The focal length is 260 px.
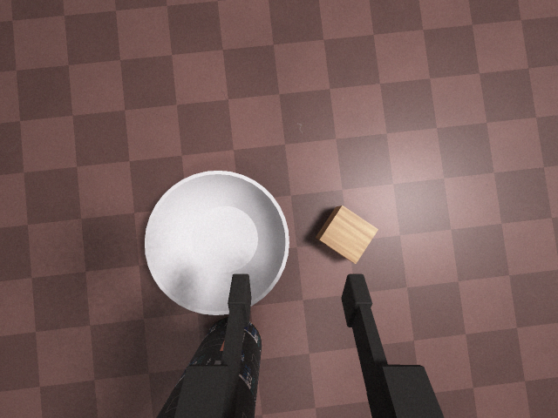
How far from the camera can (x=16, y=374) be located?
24.3 cm

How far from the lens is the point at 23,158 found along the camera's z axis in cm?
25.1

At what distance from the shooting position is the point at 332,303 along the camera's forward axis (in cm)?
25.0

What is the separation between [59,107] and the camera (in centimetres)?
25.4

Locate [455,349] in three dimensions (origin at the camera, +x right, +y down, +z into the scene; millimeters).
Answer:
(169, 134, 250)

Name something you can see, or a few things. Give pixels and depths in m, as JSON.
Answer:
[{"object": "block", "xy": [346, 233], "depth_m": 0.228}, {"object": "can", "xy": [214, 357], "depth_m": 0.171}, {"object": "bowl", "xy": [215, 240], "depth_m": 0.247}]

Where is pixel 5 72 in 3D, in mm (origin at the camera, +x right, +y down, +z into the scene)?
(-266, -133, 255)

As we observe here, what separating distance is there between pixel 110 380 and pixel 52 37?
13.20 inches

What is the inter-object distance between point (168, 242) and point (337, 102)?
0.208 m

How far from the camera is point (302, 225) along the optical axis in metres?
0.253

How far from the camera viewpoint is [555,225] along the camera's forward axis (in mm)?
256

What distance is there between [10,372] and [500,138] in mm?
518

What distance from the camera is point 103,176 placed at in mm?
252

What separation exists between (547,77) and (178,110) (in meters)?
0.369

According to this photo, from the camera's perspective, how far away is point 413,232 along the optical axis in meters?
0.254
